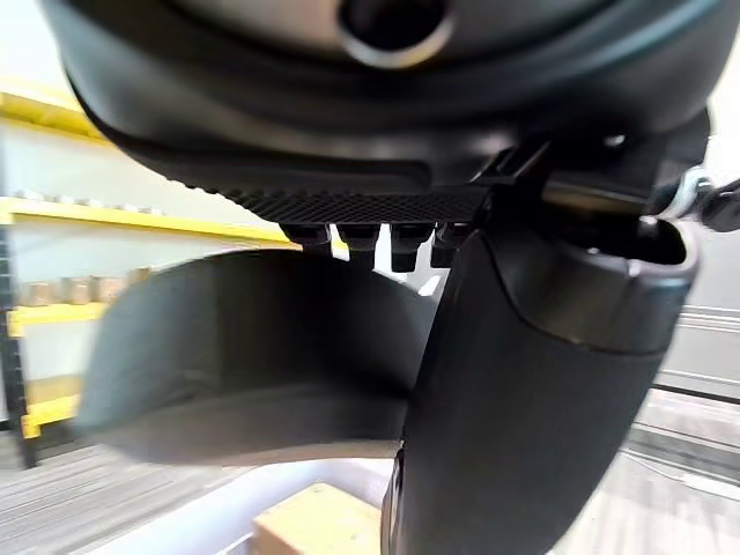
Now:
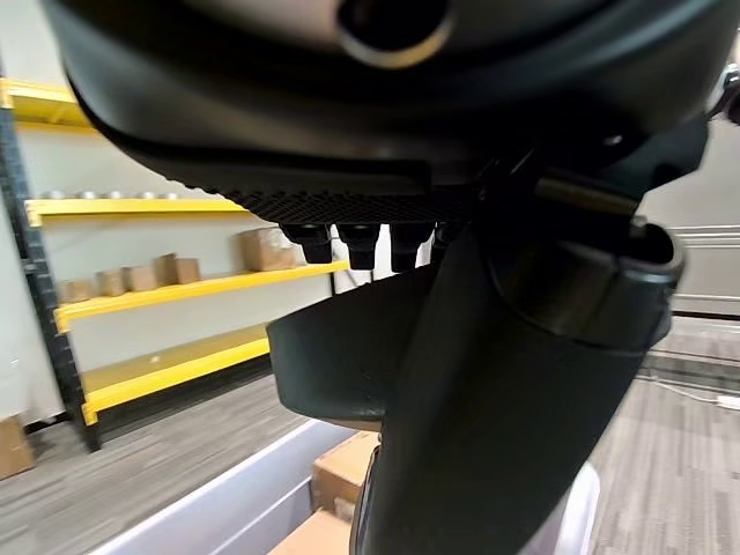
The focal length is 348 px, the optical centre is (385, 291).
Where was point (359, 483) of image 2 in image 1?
[299, 549]
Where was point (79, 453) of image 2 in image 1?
[13, 468]
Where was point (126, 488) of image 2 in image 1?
[56, 517]
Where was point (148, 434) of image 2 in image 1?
[90, 457]
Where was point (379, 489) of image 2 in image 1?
on the gripper
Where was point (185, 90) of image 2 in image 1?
on the gripper
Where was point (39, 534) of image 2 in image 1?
out of view
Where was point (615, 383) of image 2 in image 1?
on the gripper
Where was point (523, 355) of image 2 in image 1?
on the gripper
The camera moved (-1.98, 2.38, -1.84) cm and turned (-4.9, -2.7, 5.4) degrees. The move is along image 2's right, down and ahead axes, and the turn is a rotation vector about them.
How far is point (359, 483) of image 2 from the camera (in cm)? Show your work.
In image 1: (299, 549)
Lens distortion: small
Corrected for the turn = (299, 549) rotated by (4.9, 2.7, -5.4) degrees = (342, 509)
Disparity in y = 509 - 483 = 26 px
Pixels from centre = 509 - 291 = 218 px
Depth = (focal length * move down - pixels from centre * move ahead) / disparity = (348 * 2.38 - 218 * (-1.84)) / 26 = (828.24 - (-401.12)) / 26 = 1229.36 / 26 = 47.3 cm
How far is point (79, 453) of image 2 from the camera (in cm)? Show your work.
In image 1: (13, 468)
Lens distortion: too large to triangulate
Depth: about 132.1 cm
